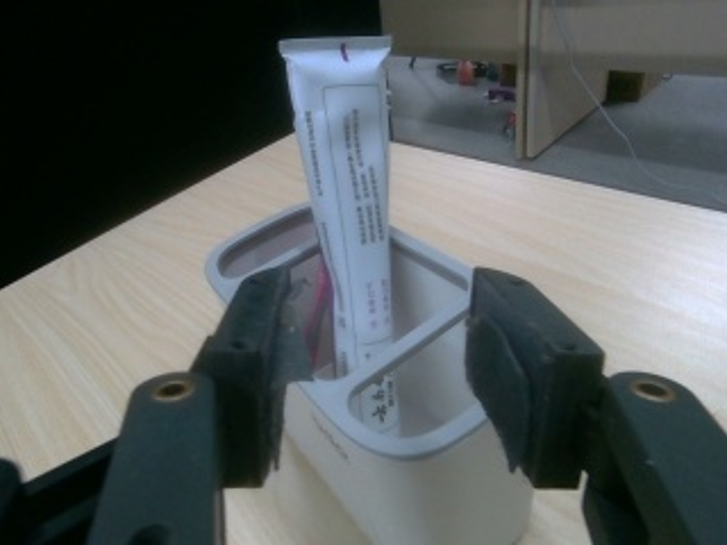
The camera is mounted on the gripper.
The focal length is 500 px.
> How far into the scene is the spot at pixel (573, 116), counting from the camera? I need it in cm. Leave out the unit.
191.9
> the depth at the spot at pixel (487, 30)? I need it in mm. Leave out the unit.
1688
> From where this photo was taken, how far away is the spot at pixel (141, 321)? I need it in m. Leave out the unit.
0.380
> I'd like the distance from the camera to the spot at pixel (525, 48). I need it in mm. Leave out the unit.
1616
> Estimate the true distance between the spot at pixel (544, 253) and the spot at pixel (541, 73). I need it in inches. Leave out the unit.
60.5
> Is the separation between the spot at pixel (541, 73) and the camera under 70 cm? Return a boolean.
false
